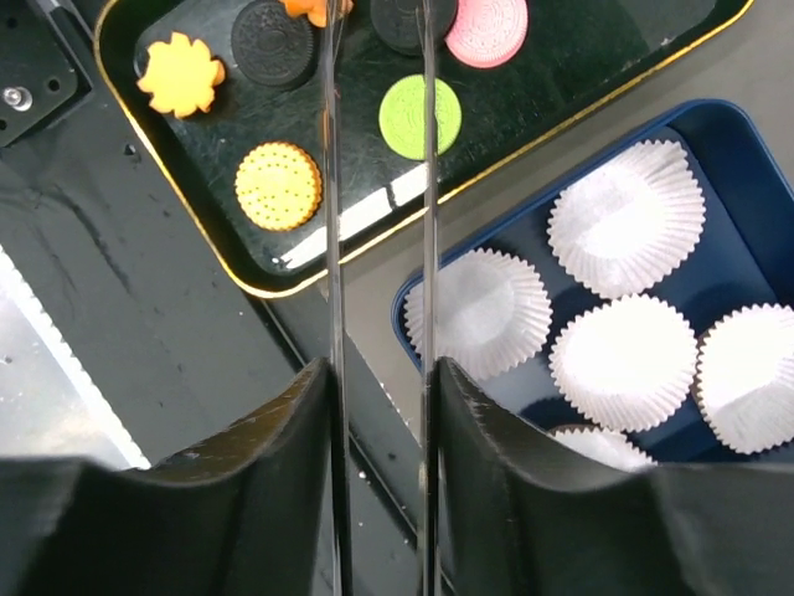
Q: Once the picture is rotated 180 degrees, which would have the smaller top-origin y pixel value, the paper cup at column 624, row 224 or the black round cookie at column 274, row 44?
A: the paper cup
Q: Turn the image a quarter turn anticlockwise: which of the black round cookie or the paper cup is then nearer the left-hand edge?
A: the black round cookie
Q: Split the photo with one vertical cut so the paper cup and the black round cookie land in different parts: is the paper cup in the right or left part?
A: right
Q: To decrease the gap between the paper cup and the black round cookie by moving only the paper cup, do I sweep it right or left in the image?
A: left
